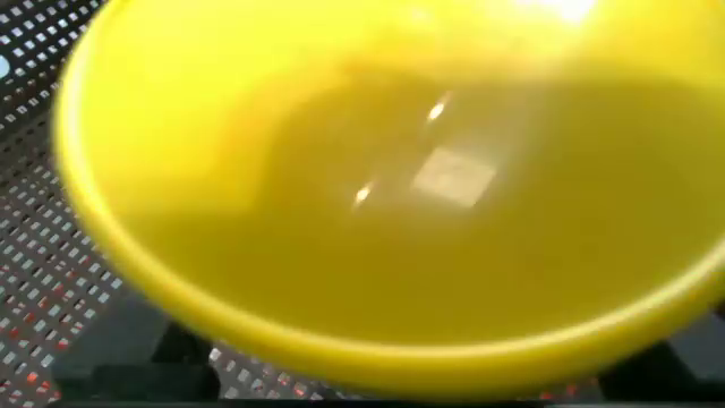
From where the camera sits, does pixel <34, 237> lie nearer than pixel <27, 388>? No.
Quick check: how far is pixel <34, 237> from pixel <27, 388>? I need it in inches. 3.7
